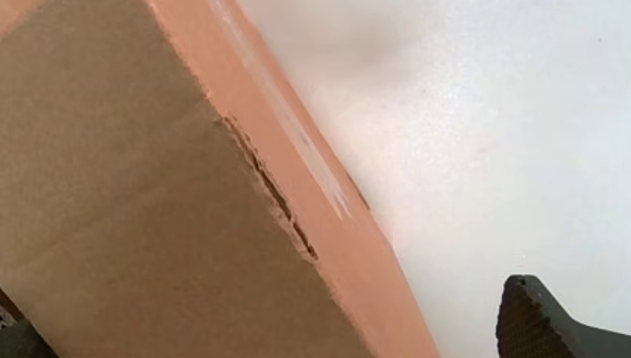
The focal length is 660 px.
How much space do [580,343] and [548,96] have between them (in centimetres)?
27.0

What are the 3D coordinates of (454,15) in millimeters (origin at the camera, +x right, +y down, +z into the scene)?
(68, -81, 358)

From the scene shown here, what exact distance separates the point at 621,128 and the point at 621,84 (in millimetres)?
25

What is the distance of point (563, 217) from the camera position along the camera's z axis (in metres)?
0.408

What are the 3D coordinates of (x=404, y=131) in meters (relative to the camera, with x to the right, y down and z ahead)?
(0.047, -0.025, 0.377)

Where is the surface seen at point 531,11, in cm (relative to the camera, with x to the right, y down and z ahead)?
(10.7, -8.3, 36.1)

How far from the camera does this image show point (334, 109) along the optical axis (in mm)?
368

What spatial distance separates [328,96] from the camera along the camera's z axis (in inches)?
14.35

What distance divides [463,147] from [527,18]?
72 mm

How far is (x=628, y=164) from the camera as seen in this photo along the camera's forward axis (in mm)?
400

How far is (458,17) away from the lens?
358 millimetres

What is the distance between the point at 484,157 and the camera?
15.27 inches

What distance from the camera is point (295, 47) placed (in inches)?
13.86

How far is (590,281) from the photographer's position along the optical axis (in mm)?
427

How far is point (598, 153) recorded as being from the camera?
395 mm
